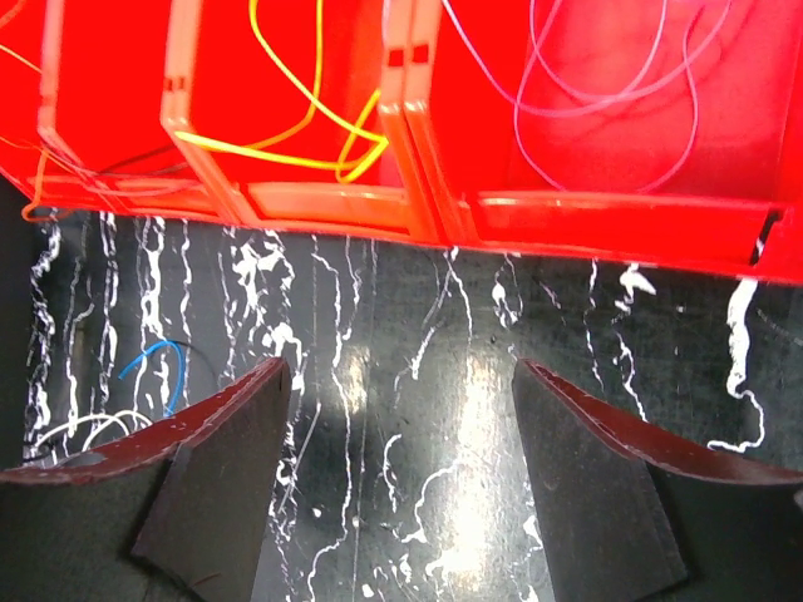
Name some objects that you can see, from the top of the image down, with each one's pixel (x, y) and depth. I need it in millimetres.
red plastic bin: [102, 77]; 288 mm
red plastic bin: [221, 84]; 222 mm
red plastic bin: [732, 207]; 143 mm

